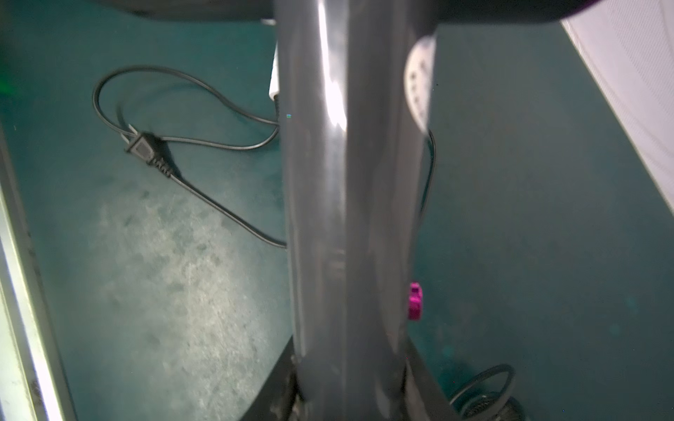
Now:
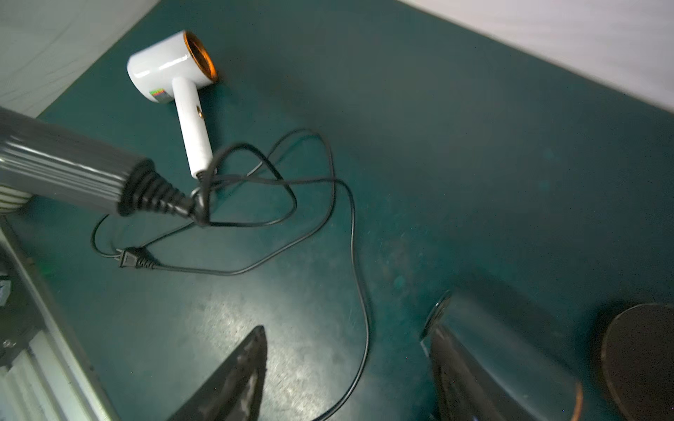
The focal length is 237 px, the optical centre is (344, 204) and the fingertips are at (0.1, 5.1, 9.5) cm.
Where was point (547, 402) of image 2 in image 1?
out of view
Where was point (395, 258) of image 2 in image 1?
[453, 324]
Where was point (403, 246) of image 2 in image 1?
[467, 315]
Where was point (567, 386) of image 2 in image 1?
out of view
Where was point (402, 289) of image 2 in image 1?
[447, 360]
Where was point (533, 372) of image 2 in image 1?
out of view
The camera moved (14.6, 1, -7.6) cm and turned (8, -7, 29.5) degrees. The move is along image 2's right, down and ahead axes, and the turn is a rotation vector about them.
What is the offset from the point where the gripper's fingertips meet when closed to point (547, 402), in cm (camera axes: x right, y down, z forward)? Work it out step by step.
Same point in image 1: out of view, so can't triangulate
Depth by eye ≈ 19.5 cm
Right of the camera ≈ 16.6 cm
Down from the camera ≈ 15.3 cm
Offset = (right, down, depth) − fingertips = (16.6, 15.3, 19.5) − (0.1, 5.1, 9.5) = (16.5, 10.2, 10.0) cm
Between the fingers? no
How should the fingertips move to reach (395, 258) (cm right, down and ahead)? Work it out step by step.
Same point in image 1: (453, 324)
Lens distortion: small
Without the rotation = (453, 324) rotated by (-8, 7, -29.5) degrees = (561, 289)
Disparity in x = 561 − 395 = 166 px
Pixels from centre = 561 − 344 = 217 px
Depth = (focal length × move right − pixels from centre × move ahead) ÷ disparity = (237 × 14.6 − 217 × (-7.6)) ÷ 166 = (3460.2 − (-1649.2)) ÷ 166 = 5109.4 ÷ 166 = 30.8 cm
Right of the camera ≈ 6.5 cm
Down from the camera ≈ 6.5 cm
Offset = (right, down, depth) − fingertips = (6.5, 6.5, 30.8) − (0.1, 5.1, 9.5) = (6.4, 1.4, 21.3) cm
Between the fingers? no
